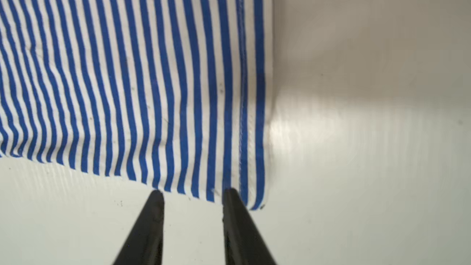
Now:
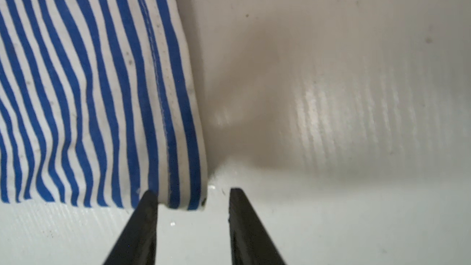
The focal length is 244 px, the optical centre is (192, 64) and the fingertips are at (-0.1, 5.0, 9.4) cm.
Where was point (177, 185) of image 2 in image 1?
[246, 192]
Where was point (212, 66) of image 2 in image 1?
[285, 106]
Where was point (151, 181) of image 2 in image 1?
[224, 185]
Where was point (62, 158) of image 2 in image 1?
[152, 151]
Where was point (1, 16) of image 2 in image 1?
[121, 35]
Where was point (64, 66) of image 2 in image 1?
[165, 82]
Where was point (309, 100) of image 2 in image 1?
[354, 145]
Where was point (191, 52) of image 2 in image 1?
[271, 93]
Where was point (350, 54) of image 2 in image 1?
[395, 119]
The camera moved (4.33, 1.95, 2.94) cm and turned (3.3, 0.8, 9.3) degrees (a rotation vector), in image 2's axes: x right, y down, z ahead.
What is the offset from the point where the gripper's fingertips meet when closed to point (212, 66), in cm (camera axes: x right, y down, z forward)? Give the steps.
Same point in image 1: (285, 106)
Lens distortion: small
Corrected for the turn = (285, 106) rotated by (-3.3, -0.8, -9.3) degrees = (289, 105)
Shift in x = 289 - 212 = 77 px
Pixels from centre = 289 - 192 = 97 px
Depth = (focal length * move right - pixels from centre * move ahead) / shift = (244 * 4.33 - 97 * 2.94) / 77 = (1056.52 - 285.18) / 77 = 771.34 / 77 = 10.0 cm
Right of the camera = (x - centre x) * depth / focal length = (212 - 192) * 10.0 / 244 = 0.8 cm
Down from the camera = (y - centre y) * depth / focal length = (66 - 64) * 10.0 / 244 = 0.1 cm
Offset = (right, down, depth) - fingertips = (0.8, 0.1, 10.0) - (-0.1, 5.0, 9.4) = (0.9, -4.9, 0.6) cm
Between the fingers? no
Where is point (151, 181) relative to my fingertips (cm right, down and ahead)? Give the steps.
Same point in image 1: (224, 185)
Lens distortion: small
Corrected for the turn = (224, 185) rotated by (-3.3, -0.8, -9.3) degrees = (242, 196)
Shift in x = 242 - 151 = 91 px
Pixels from centre = 242 - 192 = 50 px
Depth = (focal length * move right - pixels from centre * move ahead) / shift = (244 * 4.33 - 50 * 2.94) / 91 = (1056.52 - 147) / 91 = 909.52 / 91 = 10.0 cm
Right of the camera ~ -1.7 cm
Down from the camera ~ 4.5 cm
Offset = (right, down, depth) - fingertips = (-1.7, 4.5, 10.0) - (-0.1, 5.0, 9.4) = (-1.6, -0.5, 0.6) cm
Between the fingers? maybe
